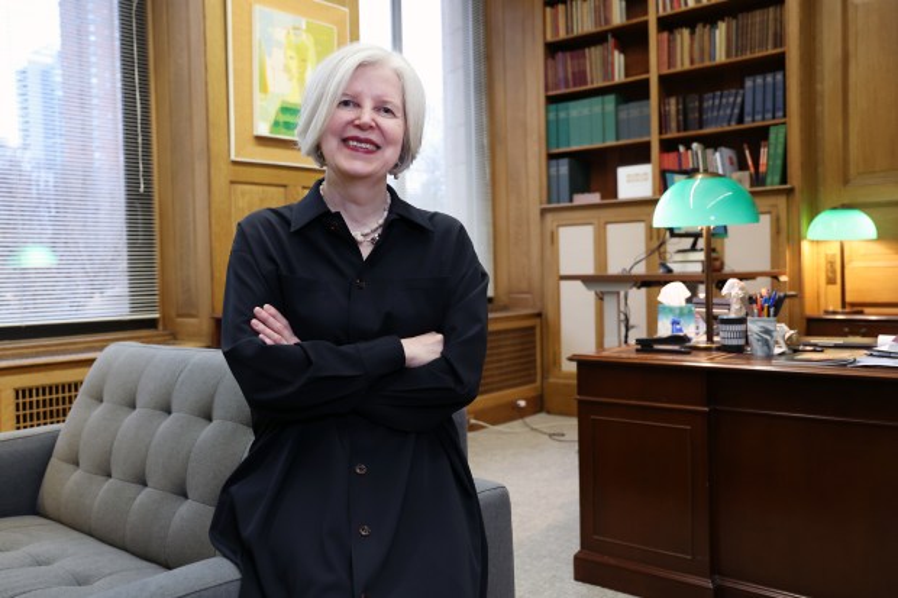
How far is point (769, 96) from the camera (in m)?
4.664
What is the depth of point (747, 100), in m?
4.738
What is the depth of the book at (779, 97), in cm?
462.5
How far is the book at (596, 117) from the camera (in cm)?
536.7
